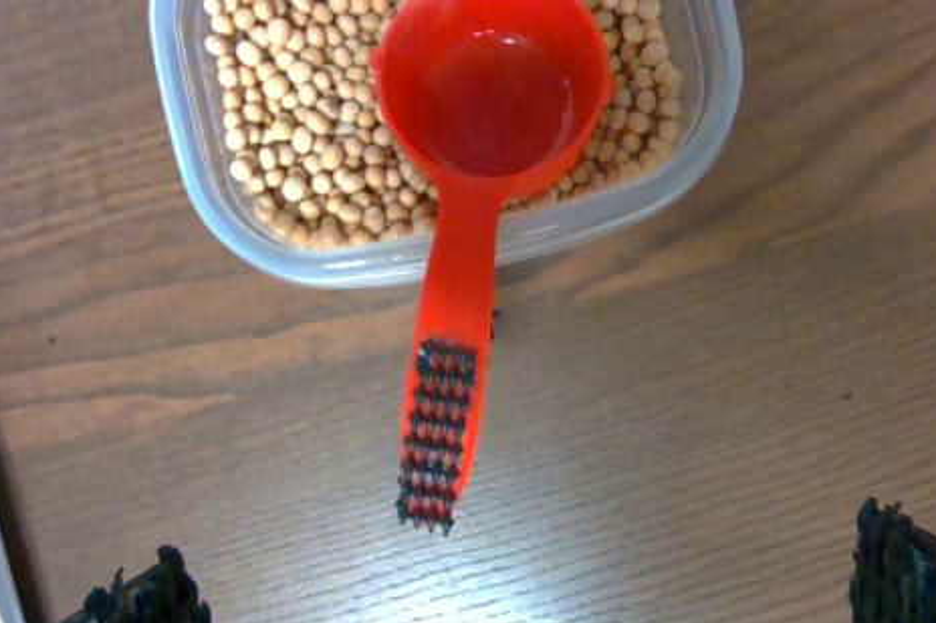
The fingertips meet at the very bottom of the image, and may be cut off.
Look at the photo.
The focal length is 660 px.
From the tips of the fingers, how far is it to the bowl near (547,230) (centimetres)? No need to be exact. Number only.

11

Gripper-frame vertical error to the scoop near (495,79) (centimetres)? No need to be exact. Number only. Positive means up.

7

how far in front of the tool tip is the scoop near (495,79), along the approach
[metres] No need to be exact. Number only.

0.15

